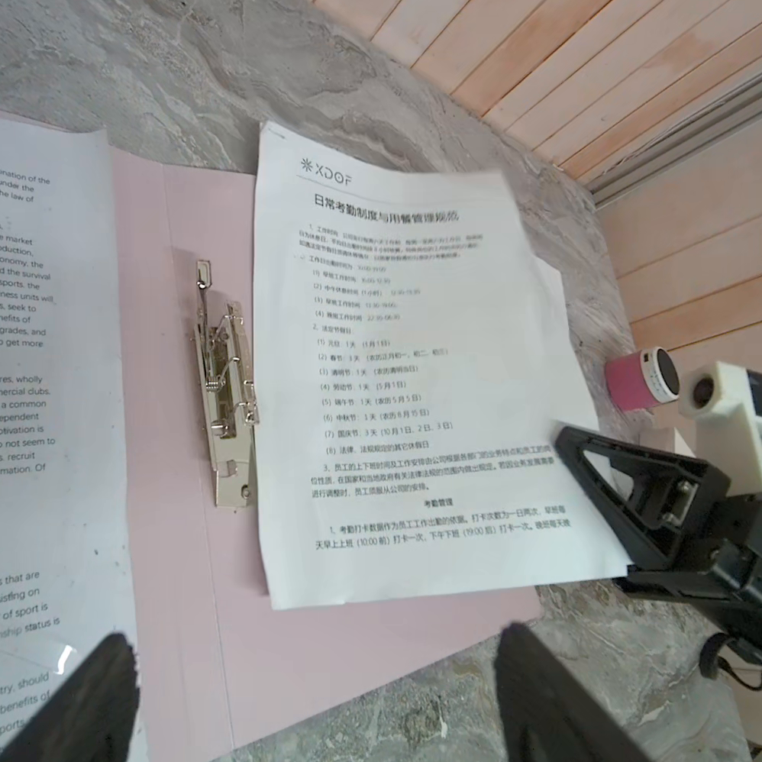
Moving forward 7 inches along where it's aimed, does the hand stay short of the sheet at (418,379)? yes
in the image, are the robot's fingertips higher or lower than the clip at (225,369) lower
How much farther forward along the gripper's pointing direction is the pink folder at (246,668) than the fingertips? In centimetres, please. 10.8 centimetres
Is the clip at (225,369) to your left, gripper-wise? yes
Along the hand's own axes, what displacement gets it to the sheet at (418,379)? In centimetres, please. right 7.6 centimetres, down 8.2 centimetres and forward 25.4 centimetres
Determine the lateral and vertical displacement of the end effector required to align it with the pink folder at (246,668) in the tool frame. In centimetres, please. left 3.3 centimetres and down 16.0 centimetres
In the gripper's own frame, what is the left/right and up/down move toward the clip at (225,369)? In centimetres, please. left 4.8 centimetres and down 4.8 centimetres
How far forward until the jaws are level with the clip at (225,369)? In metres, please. 0.203 metres
